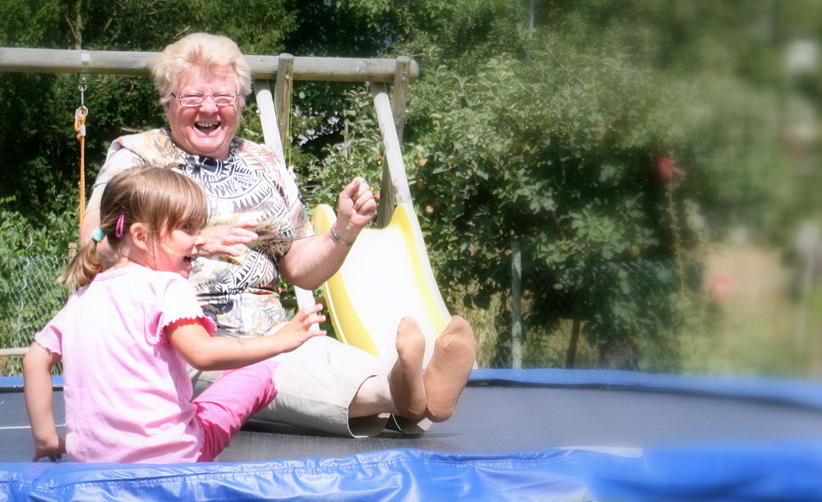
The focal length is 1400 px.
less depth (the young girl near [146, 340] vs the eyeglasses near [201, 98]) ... The young girl
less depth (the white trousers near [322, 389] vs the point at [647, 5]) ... The point at [647, 5]
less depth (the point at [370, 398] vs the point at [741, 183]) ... The point at [741, 183]
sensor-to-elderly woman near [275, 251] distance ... 3.26 m
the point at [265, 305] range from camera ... 3.16 m
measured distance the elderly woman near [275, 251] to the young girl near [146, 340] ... 0.80 m
